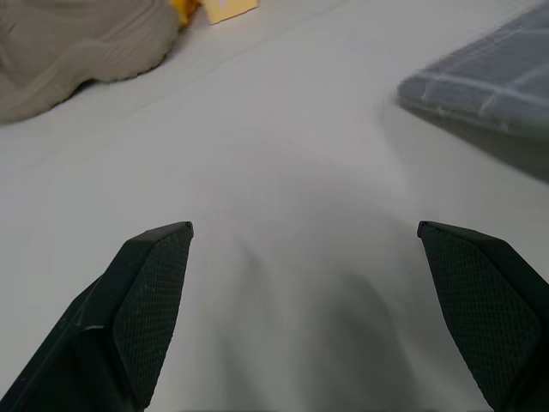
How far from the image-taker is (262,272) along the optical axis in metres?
0.14

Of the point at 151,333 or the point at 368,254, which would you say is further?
the point at 368,254

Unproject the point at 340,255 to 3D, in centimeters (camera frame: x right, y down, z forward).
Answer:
(2.6, 1.9, 13.2)

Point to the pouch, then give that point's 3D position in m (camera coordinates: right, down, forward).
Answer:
(490, 69), at (0.104, -0.067, 0.162)

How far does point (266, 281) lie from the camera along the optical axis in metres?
0.14

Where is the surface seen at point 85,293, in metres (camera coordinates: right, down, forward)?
(-0.037, 0.017, 0.065)

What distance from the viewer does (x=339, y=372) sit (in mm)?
106

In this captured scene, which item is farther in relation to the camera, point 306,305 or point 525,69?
point 525,69

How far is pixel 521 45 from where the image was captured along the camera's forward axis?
16.6cm

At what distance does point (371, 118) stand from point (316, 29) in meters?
0.14

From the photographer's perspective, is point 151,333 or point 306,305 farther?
point 306,305

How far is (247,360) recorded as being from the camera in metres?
0.12

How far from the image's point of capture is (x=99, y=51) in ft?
1.11

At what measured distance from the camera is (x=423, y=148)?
15.3 cm

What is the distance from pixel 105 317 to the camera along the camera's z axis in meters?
0.06

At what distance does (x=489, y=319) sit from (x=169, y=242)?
7.4cm

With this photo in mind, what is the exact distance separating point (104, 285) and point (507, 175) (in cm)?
14.0

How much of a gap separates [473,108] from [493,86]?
18mm
